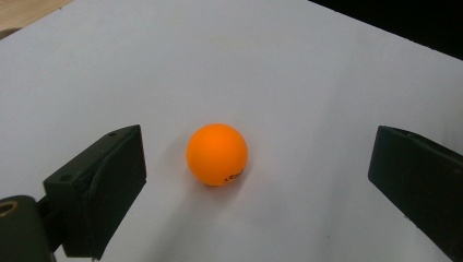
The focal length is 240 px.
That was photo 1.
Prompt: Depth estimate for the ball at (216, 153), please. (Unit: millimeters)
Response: Around 139 millimetres.

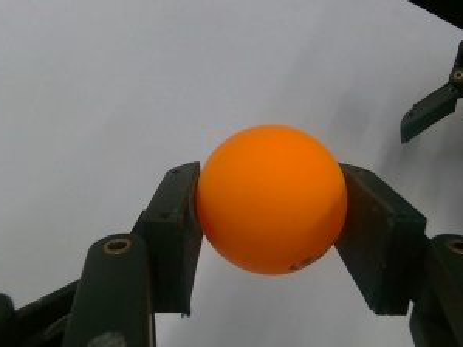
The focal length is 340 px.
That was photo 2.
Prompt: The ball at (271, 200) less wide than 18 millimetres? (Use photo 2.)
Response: No.

